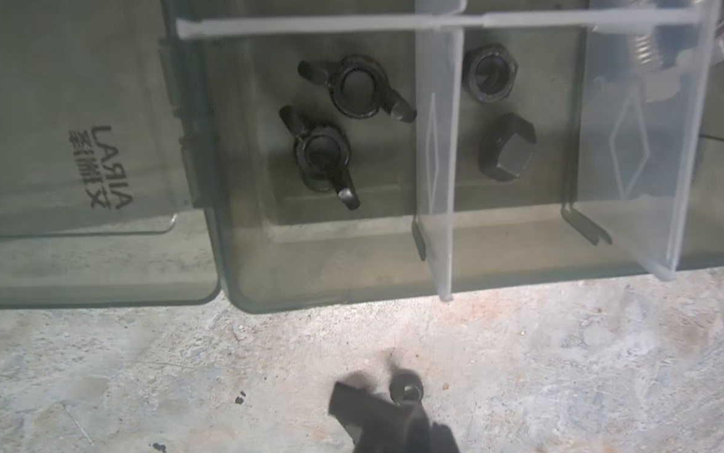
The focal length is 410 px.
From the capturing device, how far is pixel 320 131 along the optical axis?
5.91 inches

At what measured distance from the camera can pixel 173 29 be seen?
101 millimetres

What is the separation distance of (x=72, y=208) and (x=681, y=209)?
0.208 metres

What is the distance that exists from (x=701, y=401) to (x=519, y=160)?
0.201 m

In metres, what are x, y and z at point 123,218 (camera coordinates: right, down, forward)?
(-0.079, -0.003, 0.147)

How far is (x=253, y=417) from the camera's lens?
0.686 feet

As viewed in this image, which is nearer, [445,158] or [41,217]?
[445,158]

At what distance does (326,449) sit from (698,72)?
21.6cm

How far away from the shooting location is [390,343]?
0.196m

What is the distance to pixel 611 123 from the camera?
135mm

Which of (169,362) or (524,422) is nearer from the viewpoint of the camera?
(169,362)

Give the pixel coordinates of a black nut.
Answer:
(398, 406)

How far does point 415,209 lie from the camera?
170 mm

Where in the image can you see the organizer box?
[470, 263]

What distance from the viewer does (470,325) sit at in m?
0.195

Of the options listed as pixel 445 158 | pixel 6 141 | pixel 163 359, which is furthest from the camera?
pixel 163 359

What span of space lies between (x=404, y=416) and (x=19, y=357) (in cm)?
18.5

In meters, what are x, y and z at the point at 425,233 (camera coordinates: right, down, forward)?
(0.024, 0.002, 0.148)

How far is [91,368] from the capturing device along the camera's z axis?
0.194m
